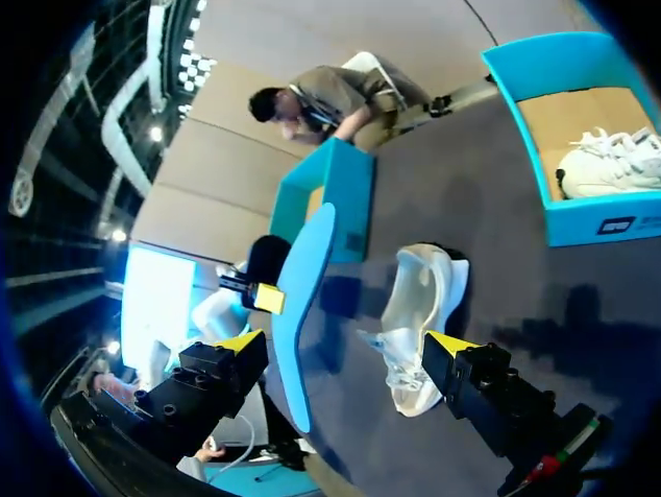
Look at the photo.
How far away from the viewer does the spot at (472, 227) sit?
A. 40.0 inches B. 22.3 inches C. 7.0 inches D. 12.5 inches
D.
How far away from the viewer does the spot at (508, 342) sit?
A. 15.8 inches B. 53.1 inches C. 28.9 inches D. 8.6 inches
D.
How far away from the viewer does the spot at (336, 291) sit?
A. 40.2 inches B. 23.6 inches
B.
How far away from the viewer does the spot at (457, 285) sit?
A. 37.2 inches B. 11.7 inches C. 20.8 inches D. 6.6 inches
B.
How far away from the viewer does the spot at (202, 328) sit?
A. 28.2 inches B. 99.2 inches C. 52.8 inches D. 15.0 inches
D.
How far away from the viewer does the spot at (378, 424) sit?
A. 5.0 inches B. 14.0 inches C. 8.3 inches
B.
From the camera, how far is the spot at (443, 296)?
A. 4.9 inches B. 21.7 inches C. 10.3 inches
C.
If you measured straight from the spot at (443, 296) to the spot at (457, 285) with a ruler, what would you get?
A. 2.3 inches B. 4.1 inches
A.
